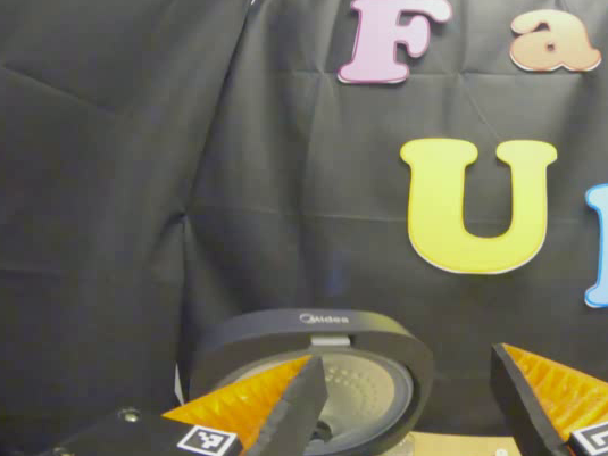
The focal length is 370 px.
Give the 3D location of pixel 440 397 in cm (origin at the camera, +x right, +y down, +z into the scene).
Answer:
(26.8, 44.4, 69.5)

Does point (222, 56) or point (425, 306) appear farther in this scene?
point (222, 56)

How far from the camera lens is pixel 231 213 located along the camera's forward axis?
2.914ft

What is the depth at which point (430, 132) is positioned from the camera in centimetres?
77.6

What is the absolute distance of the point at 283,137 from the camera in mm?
892

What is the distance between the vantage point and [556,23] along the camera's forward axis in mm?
649

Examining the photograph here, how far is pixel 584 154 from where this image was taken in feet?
2.023

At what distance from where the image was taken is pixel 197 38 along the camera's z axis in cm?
89.3

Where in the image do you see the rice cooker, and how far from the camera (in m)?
[373, 390], 0.342 m

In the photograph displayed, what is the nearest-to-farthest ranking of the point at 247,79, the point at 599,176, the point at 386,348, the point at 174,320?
the point at 386,348, the point at 599,176, the point at 174,320, the point at 247,79

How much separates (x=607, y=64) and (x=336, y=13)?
32.31 inches

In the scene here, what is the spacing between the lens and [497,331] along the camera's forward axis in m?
0.661

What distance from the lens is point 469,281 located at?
69.4 centimetres

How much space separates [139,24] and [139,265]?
2.141 ft

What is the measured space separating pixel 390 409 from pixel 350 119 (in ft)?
2.388

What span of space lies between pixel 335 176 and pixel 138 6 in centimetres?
73.2

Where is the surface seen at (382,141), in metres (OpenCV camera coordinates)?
(0.180, -0.229, 0.811)

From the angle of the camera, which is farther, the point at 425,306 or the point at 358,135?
the point at 358,135
